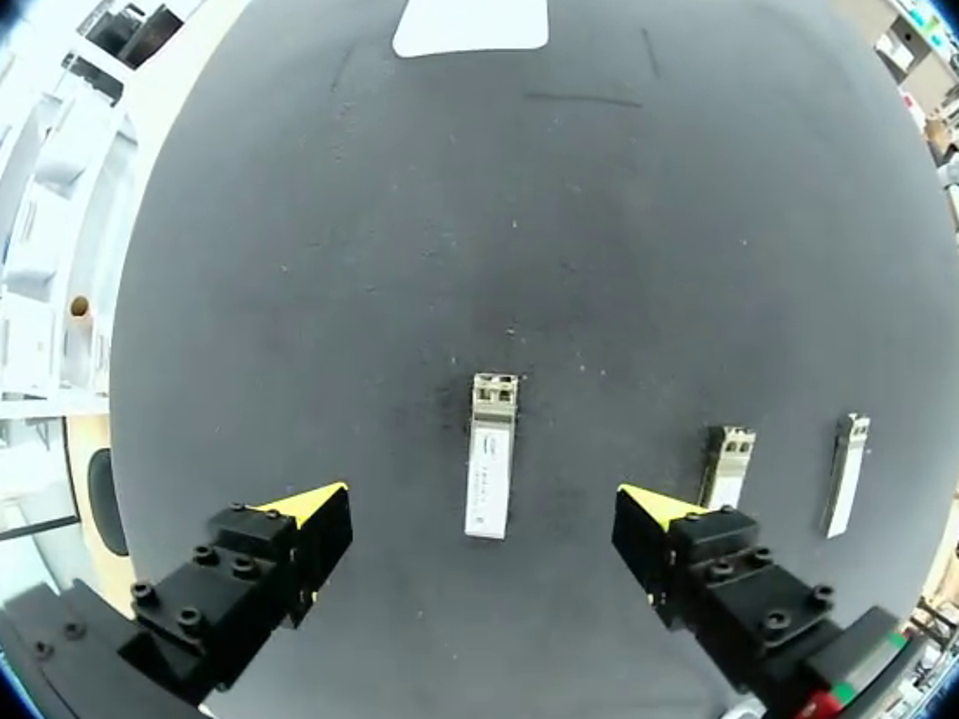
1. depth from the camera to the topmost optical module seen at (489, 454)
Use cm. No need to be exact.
12 cm
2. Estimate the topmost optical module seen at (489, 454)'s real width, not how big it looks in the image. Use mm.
14 mm
